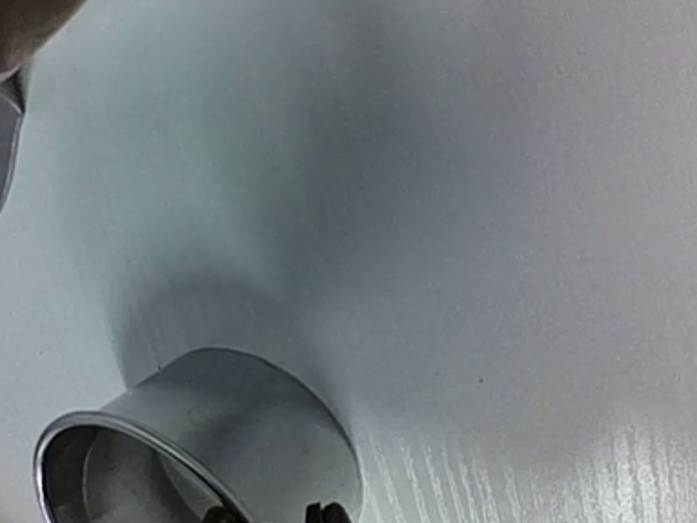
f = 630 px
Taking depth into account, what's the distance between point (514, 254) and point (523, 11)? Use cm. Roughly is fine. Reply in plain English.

Best guess: 4 centimeters.

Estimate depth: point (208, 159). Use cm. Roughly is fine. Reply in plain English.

Around 11 centimeters.

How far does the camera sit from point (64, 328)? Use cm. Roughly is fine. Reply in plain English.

That's 15 centimeters.

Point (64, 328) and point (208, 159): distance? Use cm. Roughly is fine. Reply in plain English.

Best guess: 7 centimeters.

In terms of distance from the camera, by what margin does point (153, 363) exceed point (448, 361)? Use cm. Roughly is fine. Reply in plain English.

Around 3 centimeters deeper.

